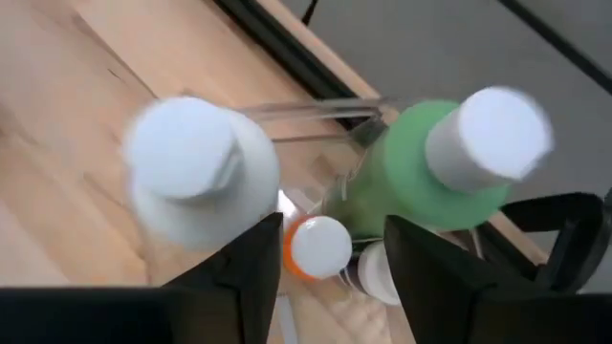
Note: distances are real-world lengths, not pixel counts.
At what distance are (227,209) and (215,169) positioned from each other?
23 mm

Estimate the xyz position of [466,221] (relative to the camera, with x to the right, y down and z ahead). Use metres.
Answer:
(0.057, 0.017, 0.111)

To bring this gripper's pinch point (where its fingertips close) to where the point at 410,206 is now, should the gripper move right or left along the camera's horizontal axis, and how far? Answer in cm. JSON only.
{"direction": "right", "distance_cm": 2.7}

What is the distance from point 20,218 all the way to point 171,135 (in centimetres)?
23.1

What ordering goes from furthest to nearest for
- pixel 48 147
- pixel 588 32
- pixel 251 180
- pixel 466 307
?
pixel 588 32 → pixel 48 147 → pixel 251 180 → pixel 466 307

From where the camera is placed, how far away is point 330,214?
21.3 cm

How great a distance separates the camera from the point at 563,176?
4.097 feet

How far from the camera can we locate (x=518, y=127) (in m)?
0.088

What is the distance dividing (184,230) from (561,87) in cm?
175.4

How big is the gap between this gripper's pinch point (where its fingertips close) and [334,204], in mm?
93

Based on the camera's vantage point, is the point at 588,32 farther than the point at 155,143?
Yes

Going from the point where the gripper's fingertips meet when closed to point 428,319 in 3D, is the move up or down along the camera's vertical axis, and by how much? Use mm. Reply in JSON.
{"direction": "down", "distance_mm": 17}

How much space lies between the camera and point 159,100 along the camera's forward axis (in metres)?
0.256

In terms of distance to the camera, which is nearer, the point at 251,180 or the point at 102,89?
the point at 251,180

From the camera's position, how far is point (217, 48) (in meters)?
0.273

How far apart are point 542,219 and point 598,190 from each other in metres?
1.371

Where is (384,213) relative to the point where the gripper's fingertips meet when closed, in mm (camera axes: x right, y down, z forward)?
(23, -2, 23)

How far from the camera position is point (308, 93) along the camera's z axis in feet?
0.884

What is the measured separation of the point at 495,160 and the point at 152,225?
0.106 metres

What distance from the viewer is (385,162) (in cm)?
11.6

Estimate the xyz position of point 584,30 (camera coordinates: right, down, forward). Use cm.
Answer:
(129.7, -67.1, 144.1)

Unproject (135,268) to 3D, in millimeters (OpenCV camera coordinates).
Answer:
(-124, 69, 224)

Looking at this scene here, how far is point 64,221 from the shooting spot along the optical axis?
8.92 inches

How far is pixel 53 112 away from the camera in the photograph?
246 millimetres

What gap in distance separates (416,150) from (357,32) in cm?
138.1

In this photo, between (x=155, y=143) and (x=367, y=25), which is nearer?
(x=155, y=143)

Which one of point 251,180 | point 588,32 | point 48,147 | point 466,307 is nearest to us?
point 466,307
